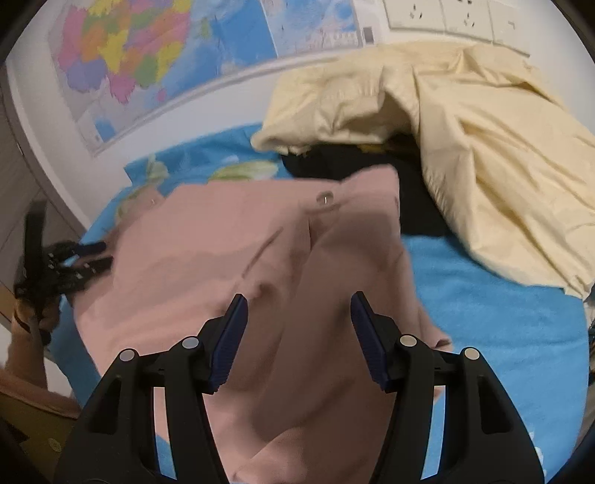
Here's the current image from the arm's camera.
| the spot at x=436, y=168 distance from viewpoint (millimeters) | 157 |
| the spot at x=396, y=368-to-spot at x=478, y=215 depth gap (millimeters) | 78 |
| direct distance the spot at x=478, y=215–the spot at x=294, y=93 (millimeters) | 300 |
| viewer distance to the spot at x=294, y=93 (millimeters) | 299 |
| extra camera distance the spot at x=174, y=165 compared to the spot at x=311, y=112 (millimeters) | 292 |
| spatial distance the spot at x=436, y=168 to the spot at x=174, y=165 (millimeters) | 551 |
